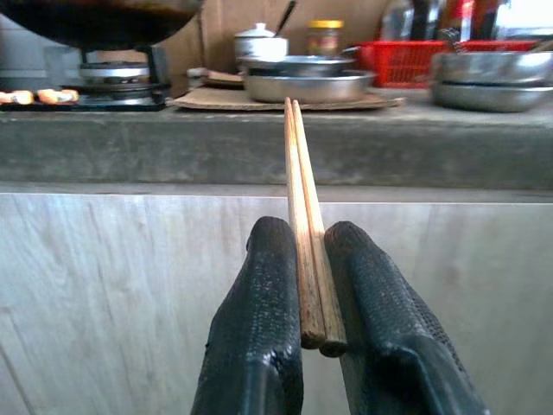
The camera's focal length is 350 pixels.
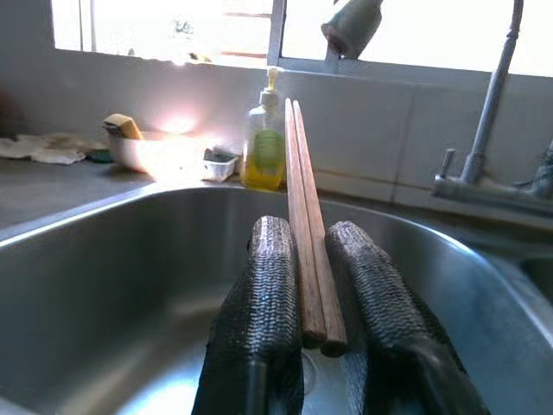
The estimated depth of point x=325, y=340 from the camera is 6.9 cm.
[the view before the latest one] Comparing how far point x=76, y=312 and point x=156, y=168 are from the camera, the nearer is point x=156, y=168.
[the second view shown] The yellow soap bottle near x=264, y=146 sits 55.5 cm from the camera.
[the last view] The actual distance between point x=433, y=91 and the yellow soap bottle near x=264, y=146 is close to 26.3 cm.
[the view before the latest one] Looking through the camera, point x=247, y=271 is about 7.2 cm away.
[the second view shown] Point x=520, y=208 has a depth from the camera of 42.9 cm.
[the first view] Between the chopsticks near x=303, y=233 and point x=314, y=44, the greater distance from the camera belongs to point x=314, y=44.
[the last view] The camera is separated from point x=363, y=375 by 6.2 cm.
